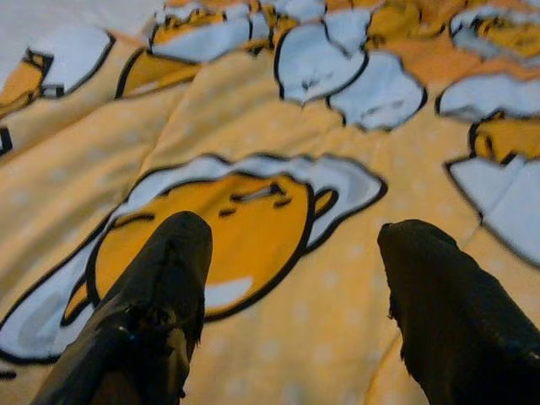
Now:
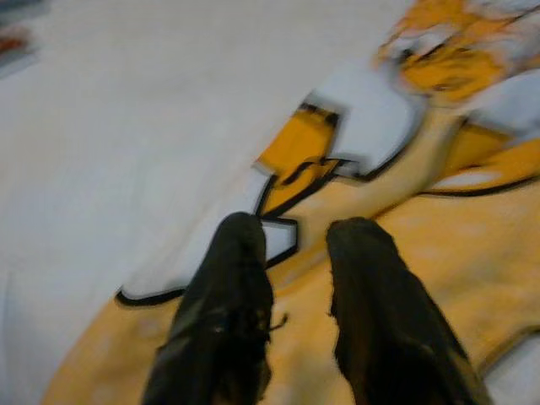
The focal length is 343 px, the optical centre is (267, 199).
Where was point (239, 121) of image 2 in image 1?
hidden
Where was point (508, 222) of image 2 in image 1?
[159, 106]
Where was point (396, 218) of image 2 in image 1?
[87, 116]
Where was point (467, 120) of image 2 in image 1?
[153, 52]
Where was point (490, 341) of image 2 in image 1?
[136, 171]
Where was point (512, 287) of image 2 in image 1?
[156, 141]
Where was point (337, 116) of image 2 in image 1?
[51, 57]
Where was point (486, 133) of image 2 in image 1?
[169, 60]
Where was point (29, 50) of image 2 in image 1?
out of view
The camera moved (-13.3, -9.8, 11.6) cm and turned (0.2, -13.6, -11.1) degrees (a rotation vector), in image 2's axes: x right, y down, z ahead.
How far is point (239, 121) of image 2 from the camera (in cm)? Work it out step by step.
Match in image 1: hidden, so can't triangulate
Depth by eye ≈ 33.6 cm
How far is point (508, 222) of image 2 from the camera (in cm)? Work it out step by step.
Match in image 1: (159, 106)
Lens distortion: small
Corrected for the turn = (159, 106) rotated by (-0.2, 13.6, 11.1) degrees = (262, 100)
Disparity in x = 262 − 508 = -246 px
Pixels from centre = 262 − 267 = -5 px
Depth = (focal length × move right − pixels from centre × move ahead) / disparity = (343 × (-13.3) − (-5) × 11.6) / (-246) = (-4561.9 − (-58)) / (-246) = -4503.9 / (-246) = 18.3 cm
